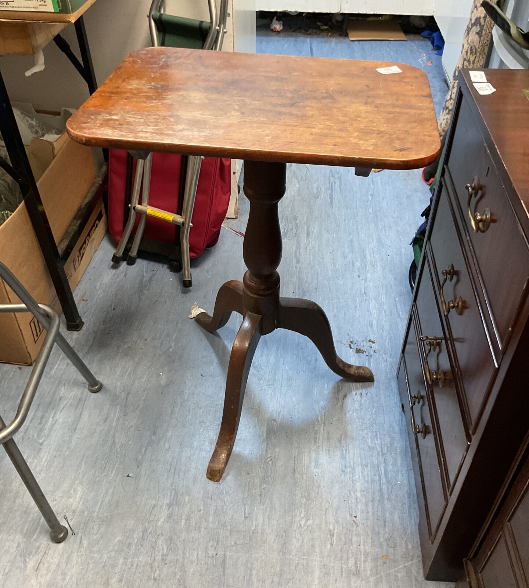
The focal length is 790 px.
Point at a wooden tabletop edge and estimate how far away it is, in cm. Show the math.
Pixel: (257, 153)
Endpoints: (69, 136), (431, 162)
Size in pixels = √((431 − 69)² + (162 − 136)²) = 363 px
True size ≈ 57.8 cm
Distance from the camera = focal length × true size / size in pixels = 790 × 57.8 / 363 = 125.8 cm
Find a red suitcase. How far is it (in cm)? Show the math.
Pixel: (169, 199)
Endpoints: (109, 192), (228, 204)
Size in pixels = √((228 − 109)² + (204 − 192)²) = 120 px
True size ≈ 32.5 cm
Distance from the camera = focal length × true size / size in pixels = 790 × 32.5 / 120 = 214.0 cm
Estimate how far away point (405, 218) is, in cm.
241.7
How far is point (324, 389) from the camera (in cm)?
184.1
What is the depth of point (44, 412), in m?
1.774
